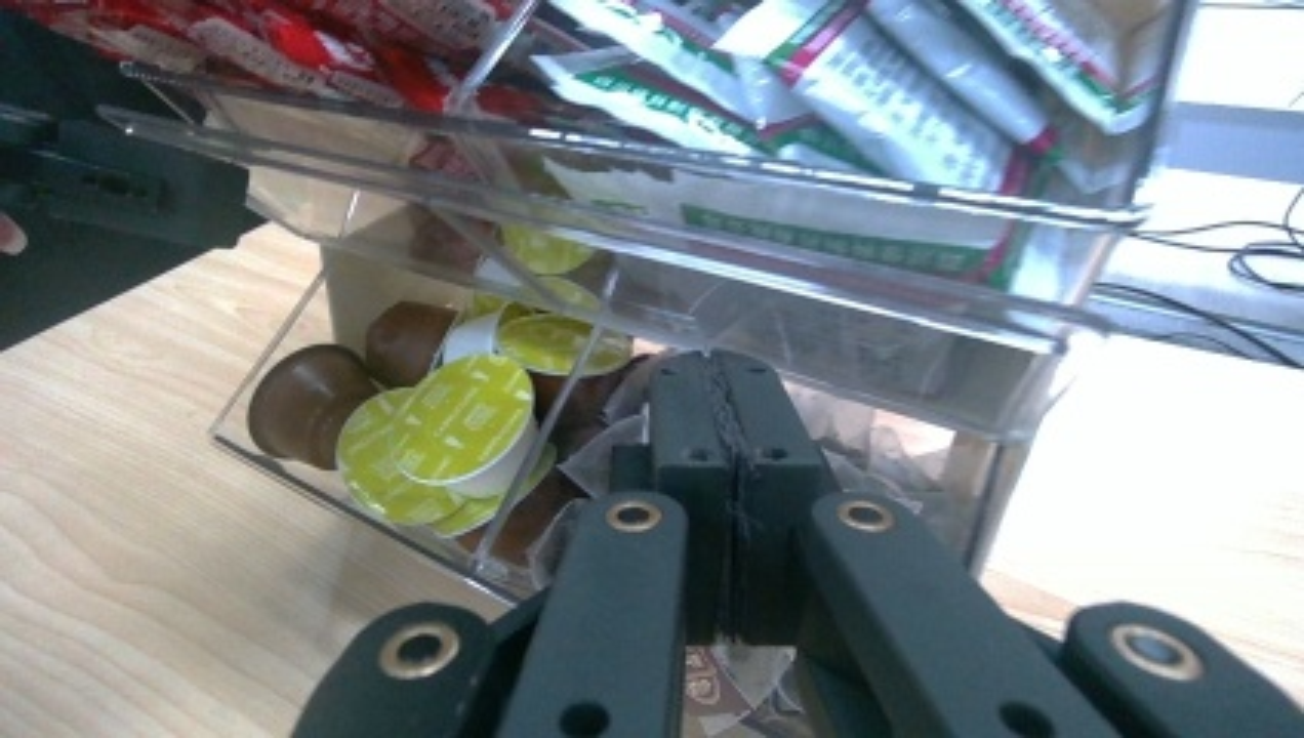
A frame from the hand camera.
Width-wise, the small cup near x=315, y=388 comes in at 35 mm.
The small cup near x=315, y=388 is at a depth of 259 mm.
